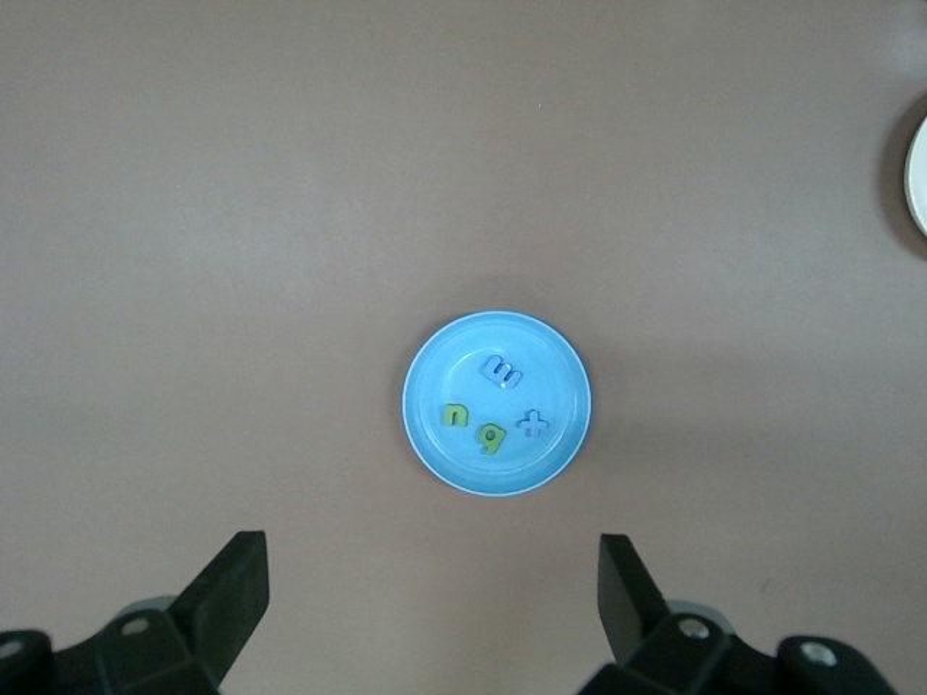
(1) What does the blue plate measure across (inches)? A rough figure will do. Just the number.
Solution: 8
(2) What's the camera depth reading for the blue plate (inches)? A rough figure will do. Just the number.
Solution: 24
